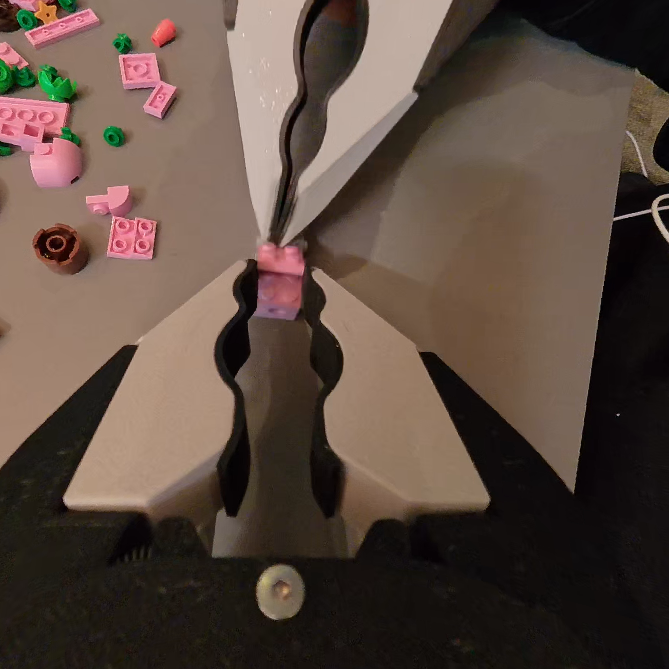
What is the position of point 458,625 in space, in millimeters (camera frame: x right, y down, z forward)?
(13, 33, 52)

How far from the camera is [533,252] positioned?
197 mm

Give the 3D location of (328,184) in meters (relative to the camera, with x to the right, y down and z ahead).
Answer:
(-0.003, -0.050, 0.134)

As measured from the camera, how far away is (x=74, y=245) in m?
0.142

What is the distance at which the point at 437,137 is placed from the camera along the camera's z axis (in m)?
0.202

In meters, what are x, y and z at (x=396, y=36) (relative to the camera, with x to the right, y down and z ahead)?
(0.016, -0.085, 0.115)

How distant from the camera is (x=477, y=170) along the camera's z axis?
202mm

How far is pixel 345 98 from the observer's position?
12.0 centimetres

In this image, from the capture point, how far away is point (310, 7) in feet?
0.365

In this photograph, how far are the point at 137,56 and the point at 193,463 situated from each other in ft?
0.615

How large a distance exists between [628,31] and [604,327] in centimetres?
16.3

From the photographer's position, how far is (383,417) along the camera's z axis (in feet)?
0.268

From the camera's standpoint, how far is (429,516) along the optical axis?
0.067m

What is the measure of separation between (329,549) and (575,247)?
0.557 feet

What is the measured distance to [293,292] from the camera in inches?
5.69

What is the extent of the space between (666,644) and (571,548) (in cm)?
12.9
